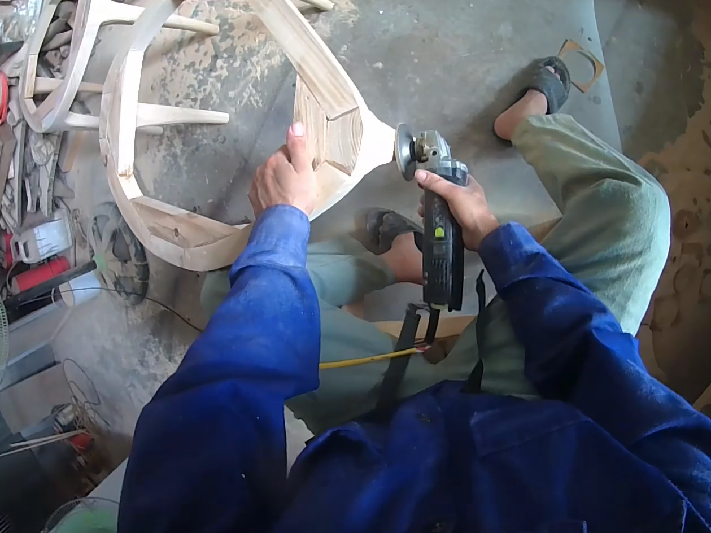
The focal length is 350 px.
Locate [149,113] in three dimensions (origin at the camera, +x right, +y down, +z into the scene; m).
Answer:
(-0.460, -0.337, 0.619)

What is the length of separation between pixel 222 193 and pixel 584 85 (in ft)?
3.434

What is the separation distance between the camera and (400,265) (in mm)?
703

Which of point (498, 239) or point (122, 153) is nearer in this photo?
point (498, 239)

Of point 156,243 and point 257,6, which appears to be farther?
point 156,243

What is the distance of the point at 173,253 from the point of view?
534 mm

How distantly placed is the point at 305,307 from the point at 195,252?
260 mm

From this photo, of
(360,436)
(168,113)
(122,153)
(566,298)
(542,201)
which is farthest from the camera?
(542,201)

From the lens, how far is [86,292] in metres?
1.387

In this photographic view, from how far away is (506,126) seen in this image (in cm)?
66.2

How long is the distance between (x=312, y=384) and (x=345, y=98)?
32.0cm

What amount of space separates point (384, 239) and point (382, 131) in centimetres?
42.2

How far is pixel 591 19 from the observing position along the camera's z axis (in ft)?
1.763

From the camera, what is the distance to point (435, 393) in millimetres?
396

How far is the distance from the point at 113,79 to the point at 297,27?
397mm

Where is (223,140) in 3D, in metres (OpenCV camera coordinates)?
(-0.401, -0.380, 0.949)

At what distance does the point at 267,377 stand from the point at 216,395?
5.2 centimetres

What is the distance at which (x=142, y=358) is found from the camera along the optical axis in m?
1.386

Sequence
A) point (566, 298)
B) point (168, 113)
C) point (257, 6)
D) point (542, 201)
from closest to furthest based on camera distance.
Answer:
point (566, 298)
point (257, 6)
point (168, 113)
point (542, 201)

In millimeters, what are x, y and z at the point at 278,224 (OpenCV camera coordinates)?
(-87, -47, 385)

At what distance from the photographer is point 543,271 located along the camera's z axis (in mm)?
354

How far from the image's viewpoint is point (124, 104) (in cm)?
48.4

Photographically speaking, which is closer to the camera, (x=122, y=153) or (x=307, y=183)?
(x=307, y=183)
